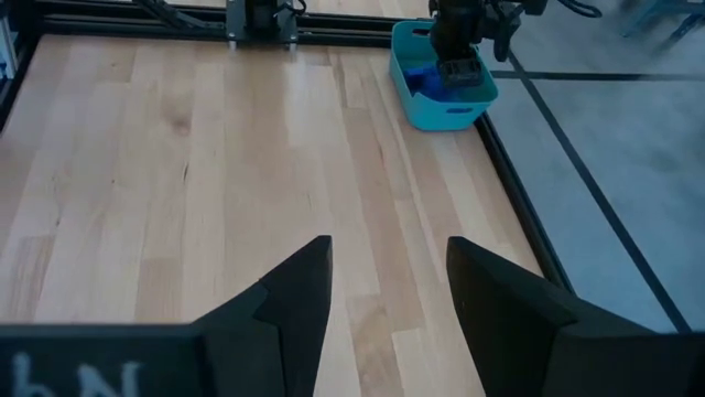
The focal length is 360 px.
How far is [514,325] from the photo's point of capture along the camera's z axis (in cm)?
6.9

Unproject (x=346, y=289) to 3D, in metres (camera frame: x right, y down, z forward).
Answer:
(-0.006, 0.117, 0.449)

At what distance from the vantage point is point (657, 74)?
2495 millimetres

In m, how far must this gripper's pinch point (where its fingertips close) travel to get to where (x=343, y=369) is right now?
0.34

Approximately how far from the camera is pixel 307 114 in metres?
0.59

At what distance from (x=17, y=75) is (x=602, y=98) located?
8.852 feet

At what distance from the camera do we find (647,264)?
62.65 inches

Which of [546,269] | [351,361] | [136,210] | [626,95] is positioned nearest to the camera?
[351,361]

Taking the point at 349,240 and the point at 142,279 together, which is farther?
the point at 349,240

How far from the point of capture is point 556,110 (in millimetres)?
2068

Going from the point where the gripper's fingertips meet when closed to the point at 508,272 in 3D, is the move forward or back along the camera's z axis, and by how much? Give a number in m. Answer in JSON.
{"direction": "back", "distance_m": 0.028}

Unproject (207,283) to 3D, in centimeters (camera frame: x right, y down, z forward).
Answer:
(-17.0, 10.4, 42.2)

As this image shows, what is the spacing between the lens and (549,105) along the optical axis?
2.08m

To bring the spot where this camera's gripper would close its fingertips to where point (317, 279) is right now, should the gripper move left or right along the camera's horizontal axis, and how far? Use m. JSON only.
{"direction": "left", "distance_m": 0.019}

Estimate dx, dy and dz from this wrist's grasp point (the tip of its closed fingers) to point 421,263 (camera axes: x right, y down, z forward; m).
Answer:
(0.084, 0.073, 0.378)

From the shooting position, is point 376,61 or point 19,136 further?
point 376,61

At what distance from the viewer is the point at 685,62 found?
2.64 m

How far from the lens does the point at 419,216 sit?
1.724 ft

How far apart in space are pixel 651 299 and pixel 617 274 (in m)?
0.16

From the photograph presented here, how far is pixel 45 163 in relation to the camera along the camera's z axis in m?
0.47

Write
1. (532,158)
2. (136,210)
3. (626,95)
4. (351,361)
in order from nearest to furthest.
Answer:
(351,361), (136,210), (532,158), (626,95)

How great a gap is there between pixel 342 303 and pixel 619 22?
3550 millimetres

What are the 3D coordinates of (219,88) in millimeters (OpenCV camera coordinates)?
(-217, -176, 587)

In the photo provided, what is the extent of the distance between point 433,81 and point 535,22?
2.56 metres

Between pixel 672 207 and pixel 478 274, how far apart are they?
2366 millimetres

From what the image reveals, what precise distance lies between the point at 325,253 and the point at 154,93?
1.906 feet

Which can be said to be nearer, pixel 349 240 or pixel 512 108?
pixel 349 240
